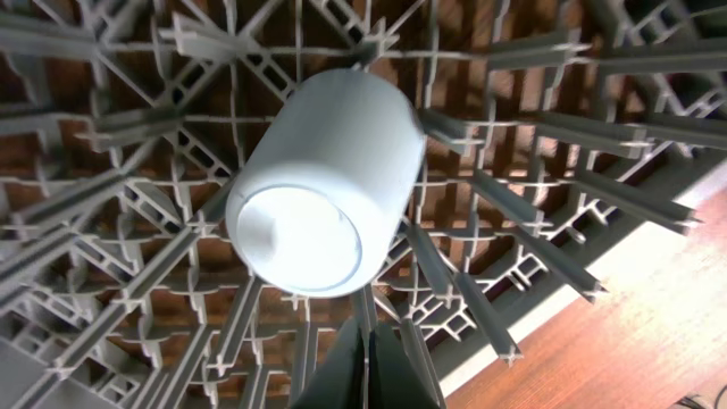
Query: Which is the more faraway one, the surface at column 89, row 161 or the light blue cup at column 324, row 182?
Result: The surface at column 89, row 161 is further away.
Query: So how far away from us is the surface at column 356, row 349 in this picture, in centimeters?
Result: It's about 7.6 cm away.
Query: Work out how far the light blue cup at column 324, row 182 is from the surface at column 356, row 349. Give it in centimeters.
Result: Roughly 5.9 cm.
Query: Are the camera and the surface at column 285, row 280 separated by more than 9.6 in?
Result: no
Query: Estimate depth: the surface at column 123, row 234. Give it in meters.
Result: That's 0.225 m.
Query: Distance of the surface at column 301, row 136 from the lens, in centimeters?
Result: I'd estimate 13.5 cm.
